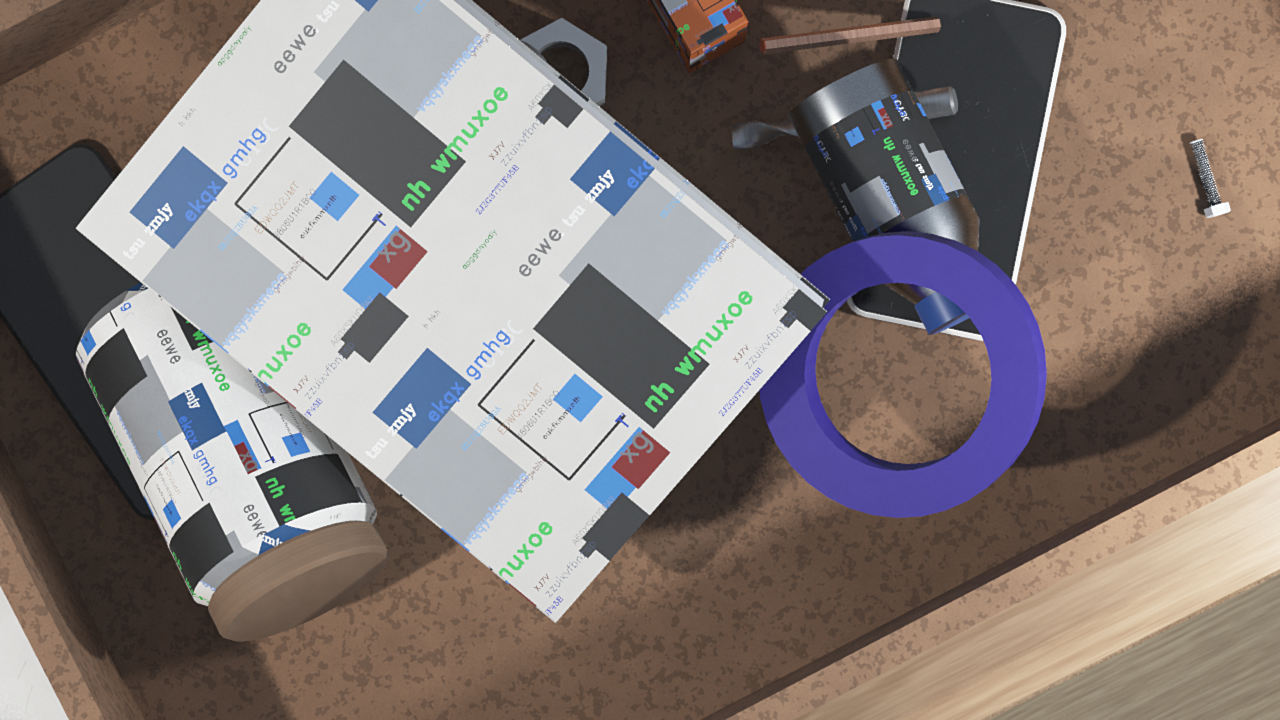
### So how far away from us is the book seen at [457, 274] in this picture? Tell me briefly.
It's 174 centimetres away.

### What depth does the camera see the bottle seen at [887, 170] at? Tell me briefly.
It's roughly 178 centimetres from the lens.

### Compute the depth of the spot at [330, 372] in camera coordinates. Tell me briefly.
175 centimetres.

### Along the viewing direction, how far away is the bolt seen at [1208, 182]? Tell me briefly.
The camera is 185 centimetres from the bolt seen at [1208, 182].

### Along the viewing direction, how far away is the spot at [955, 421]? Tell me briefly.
The camera is 186 centimetres from the spot at [955, 421].

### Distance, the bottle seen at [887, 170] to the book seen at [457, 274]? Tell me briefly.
About 18 centimetres, straight-line.

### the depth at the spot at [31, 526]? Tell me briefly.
Roughly 181 centimetres from the viewpoint.

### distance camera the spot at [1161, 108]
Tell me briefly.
I'd say 186 centimetres.

